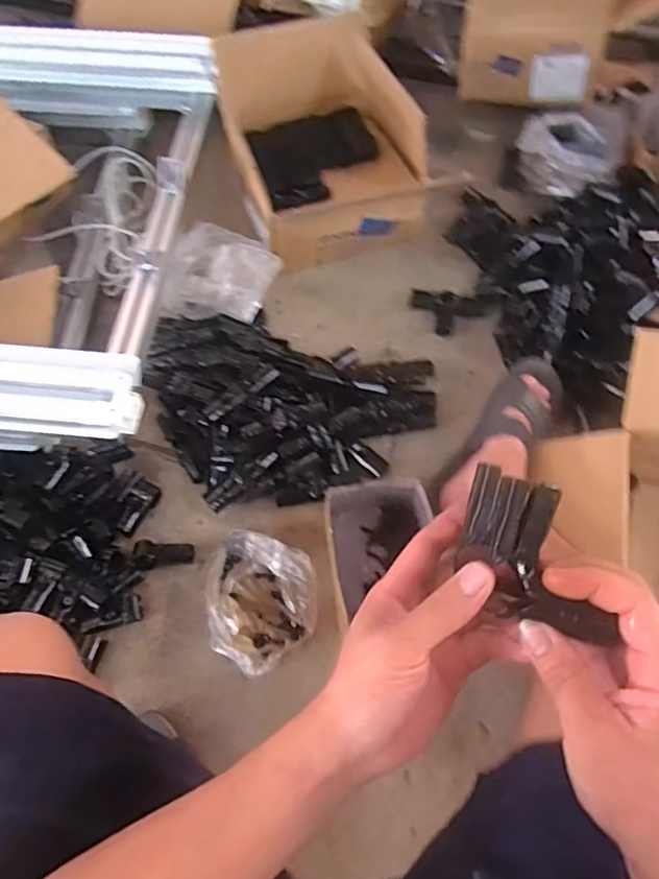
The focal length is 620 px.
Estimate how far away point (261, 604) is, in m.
0.80
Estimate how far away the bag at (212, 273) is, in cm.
105.8
